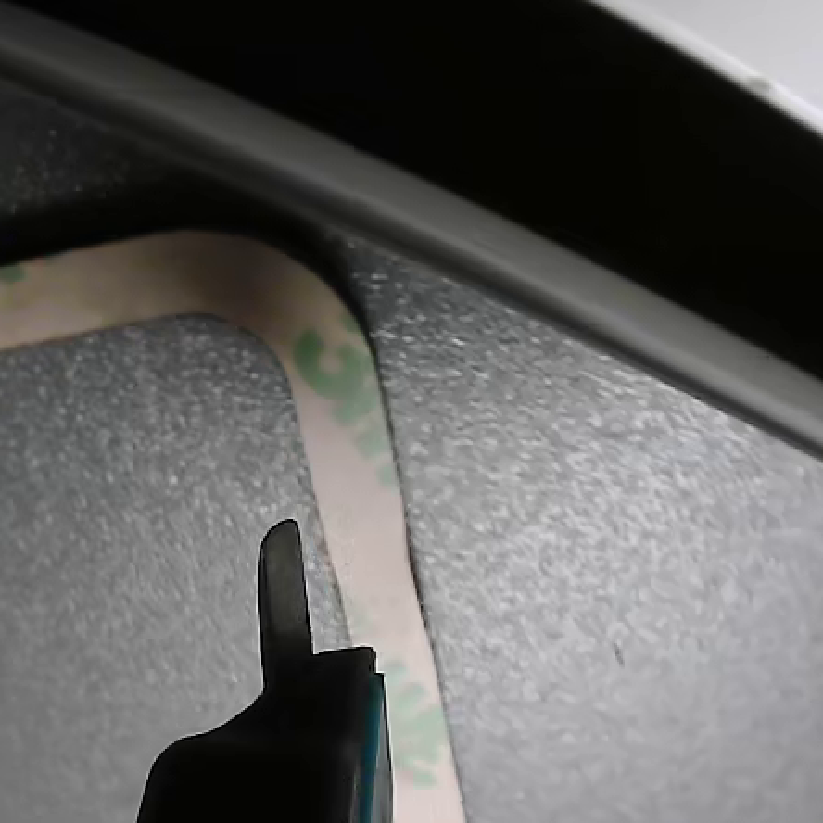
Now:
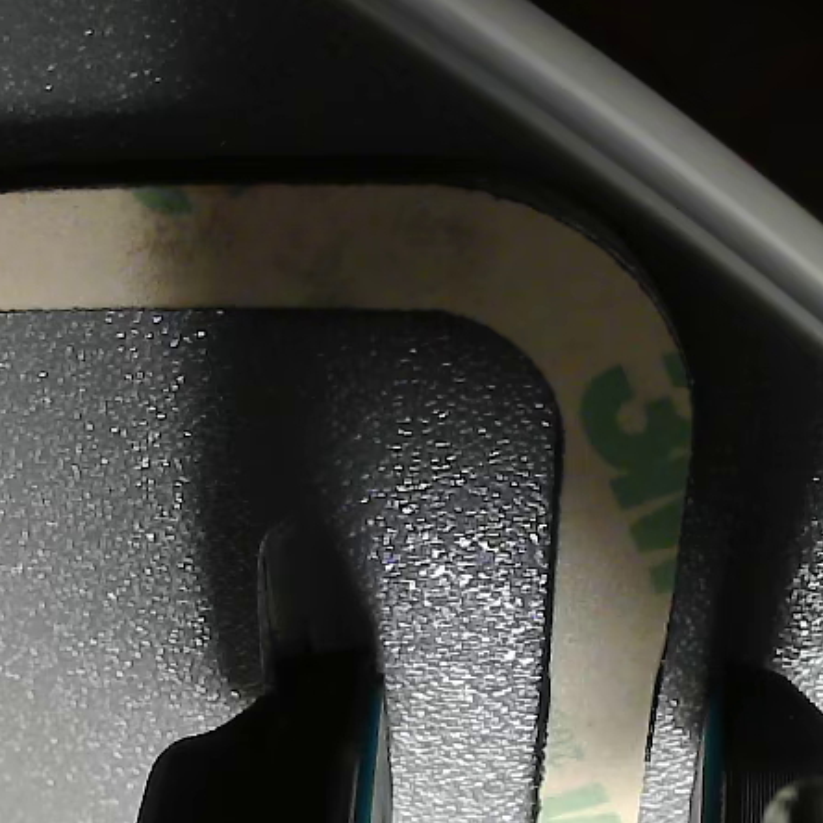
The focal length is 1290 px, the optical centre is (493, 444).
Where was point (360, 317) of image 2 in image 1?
[143, 330]
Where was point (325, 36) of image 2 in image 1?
[86, 152]
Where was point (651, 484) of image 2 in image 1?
[357, 407]
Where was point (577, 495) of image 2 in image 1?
[309, 425]
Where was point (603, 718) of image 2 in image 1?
[381, 597]
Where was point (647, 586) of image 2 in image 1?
[378, 485]
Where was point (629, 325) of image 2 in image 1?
[310, 297]
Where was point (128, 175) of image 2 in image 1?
out of view
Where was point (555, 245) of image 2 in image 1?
[248, 254]
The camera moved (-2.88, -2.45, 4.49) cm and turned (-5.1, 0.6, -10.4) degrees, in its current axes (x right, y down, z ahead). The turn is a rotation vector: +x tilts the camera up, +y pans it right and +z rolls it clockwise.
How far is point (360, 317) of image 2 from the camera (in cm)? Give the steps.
Same point in image 1: (143, 330)
Lens distortion: too large to triangulate
Depth by eye ≈ 10.2 cm
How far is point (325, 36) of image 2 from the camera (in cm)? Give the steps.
Same point in image 1: (86, 152)
Lens distortion: too large to triangulate
Depth by eye ≈ 9.2 cm
